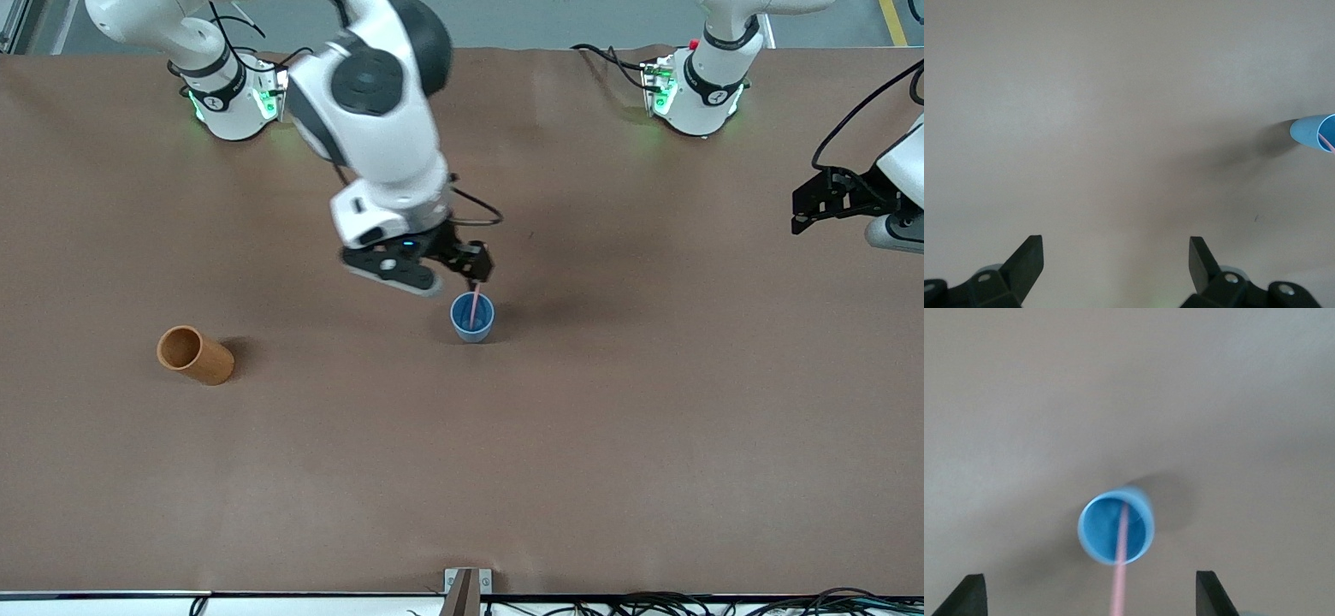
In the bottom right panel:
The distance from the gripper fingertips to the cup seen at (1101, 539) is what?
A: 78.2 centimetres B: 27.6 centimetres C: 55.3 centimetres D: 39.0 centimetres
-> B: 27.6 centimetres
